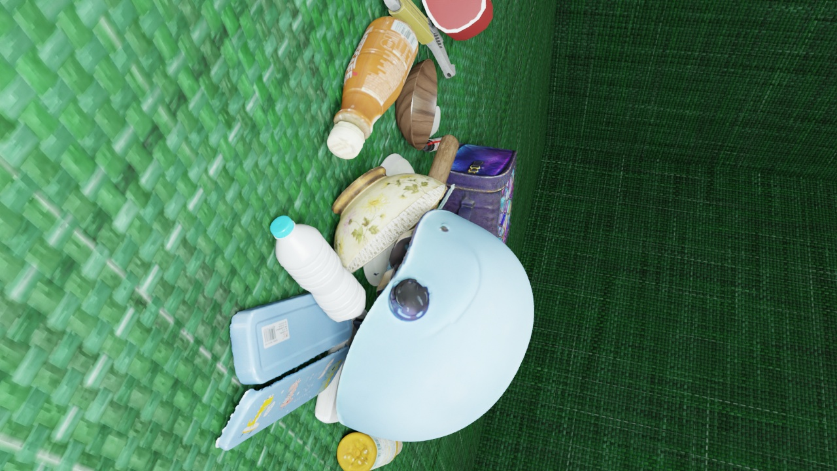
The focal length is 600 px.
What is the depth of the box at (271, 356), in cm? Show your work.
Endpoints: (216, 446), (351, 321)
Physical size ≈ 17.5 cm
Size in the image = √((351 − 216)² + (446 − 321)²) = 184 px
Distance from the camera = focal length × physical size ÷ size in the image = 600 × 17.5 ÷ 184 = 57.1 cm
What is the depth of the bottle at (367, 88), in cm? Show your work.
Endpoints: (402, 21), (335, 155)
Physical size ≈ 15.0 cm
Size in the image = √((402 − 335)² + (155 − 21)²) = 150 px
Distance from the camera = focal length × physical size ÷ size in the image = 600 × 15.0 ÷ 150 = 60.0 cm
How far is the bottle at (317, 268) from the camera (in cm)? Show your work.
Endpoints: (274, 219), (361, 314)
Physical size ≈ 11.8 cm
Size in the image = √((361 − 274)² + (314 − 219)²) = 129 px
Distance from the camera = focal length × physical size ÷ size in the image = 600 × 11.8 ÷ 129 = 54.9 cm
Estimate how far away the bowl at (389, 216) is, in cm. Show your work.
Endpoints: (342, 265), (439, 180)
Physical size ≈ 13.5 cm
Size in the image = √((439 − 342)² + (265 − 180)²) = 129 px
Distance from the camera = focal length × physical size ÷ size in the image = 600 × 13.5 ÷ 129 = 62.8 cm
